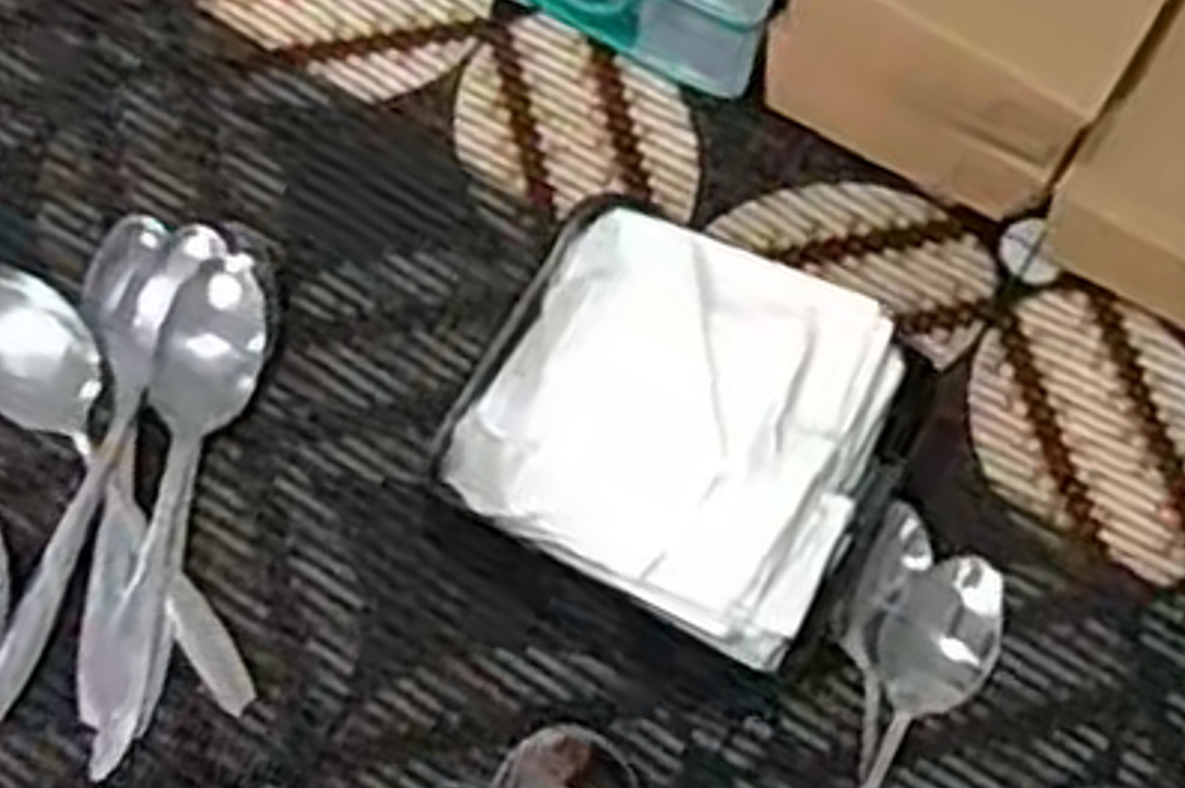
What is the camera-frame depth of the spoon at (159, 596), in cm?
61.1
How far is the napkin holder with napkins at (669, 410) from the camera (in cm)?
59.1
